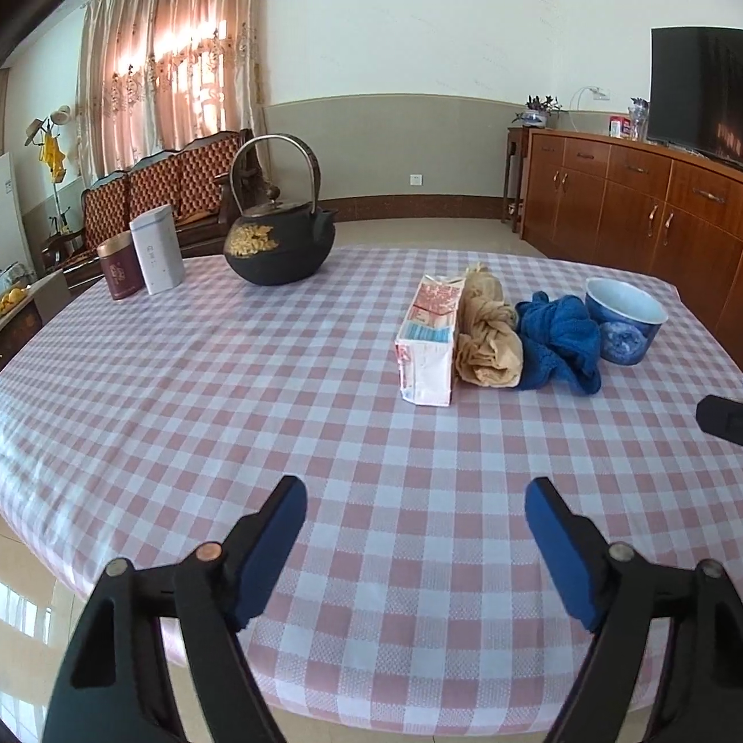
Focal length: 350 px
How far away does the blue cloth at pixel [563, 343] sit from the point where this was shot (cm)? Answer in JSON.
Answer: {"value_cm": 24.5}
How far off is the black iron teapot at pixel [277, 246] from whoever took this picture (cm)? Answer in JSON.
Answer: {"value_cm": 35.1}
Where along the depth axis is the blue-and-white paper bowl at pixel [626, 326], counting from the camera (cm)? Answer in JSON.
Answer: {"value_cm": 24.7}
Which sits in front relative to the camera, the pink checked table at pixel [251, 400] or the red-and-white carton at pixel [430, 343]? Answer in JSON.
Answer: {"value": "red-and-white carton"}
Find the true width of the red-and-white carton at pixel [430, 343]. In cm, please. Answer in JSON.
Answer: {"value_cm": 3.6}
